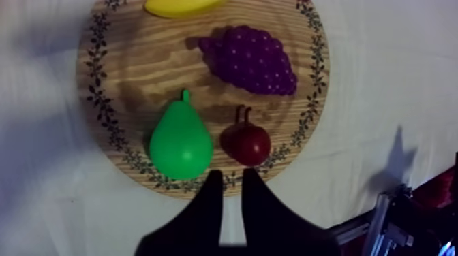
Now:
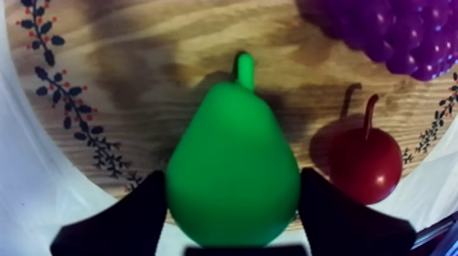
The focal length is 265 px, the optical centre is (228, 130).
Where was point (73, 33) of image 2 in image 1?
[111, 72]
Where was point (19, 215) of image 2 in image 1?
[39, 185]
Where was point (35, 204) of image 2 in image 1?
[57, 175]
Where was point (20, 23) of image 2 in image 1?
[85, 62]
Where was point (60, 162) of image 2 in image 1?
[85, 142]
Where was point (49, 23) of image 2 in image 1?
[100, 66]
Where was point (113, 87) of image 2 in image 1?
[126, 101]
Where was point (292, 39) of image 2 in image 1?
[207, 83]
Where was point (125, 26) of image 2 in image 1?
[135, 73]
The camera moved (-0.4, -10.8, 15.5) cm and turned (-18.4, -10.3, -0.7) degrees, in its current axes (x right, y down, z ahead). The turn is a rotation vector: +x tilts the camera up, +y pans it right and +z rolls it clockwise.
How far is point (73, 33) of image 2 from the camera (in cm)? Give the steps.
Match in image 1: (111, 72)
Lens distortion: too large to triangulate
Depth ≈ 11.7 cm
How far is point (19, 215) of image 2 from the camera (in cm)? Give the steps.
Match in image 1: (39, 185)
Lens distortion: too large to triangulate
Depth ≈ 18.1 cm
